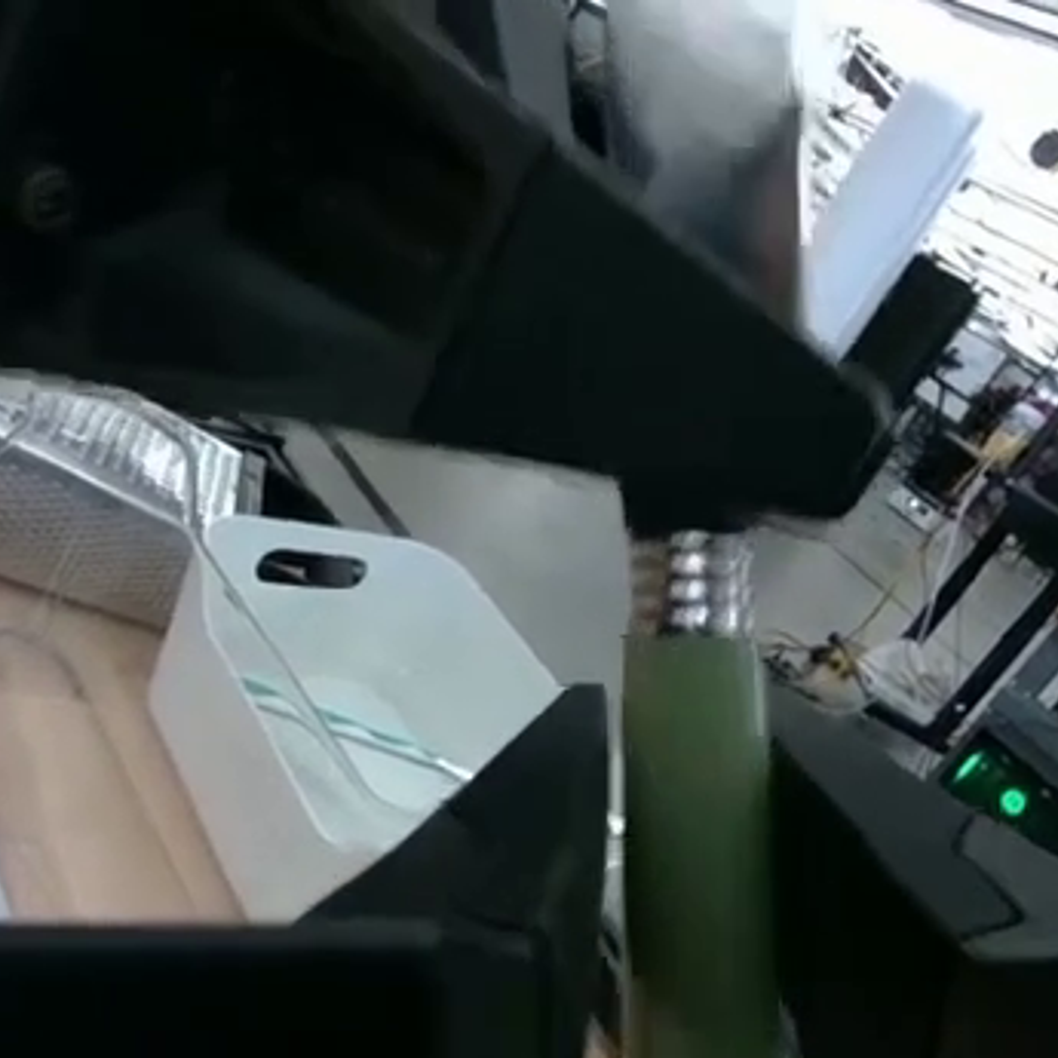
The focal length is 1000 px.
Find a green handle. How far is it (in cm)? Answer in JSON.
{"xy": [697, 890], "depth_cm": 8.4}
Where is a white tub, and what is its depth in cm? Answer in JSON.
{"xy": [369, 663], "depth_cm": 47.9}
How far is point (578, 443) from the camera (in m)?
0.08
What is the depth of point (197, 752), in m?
0.37
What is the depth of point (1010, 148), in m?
4.31
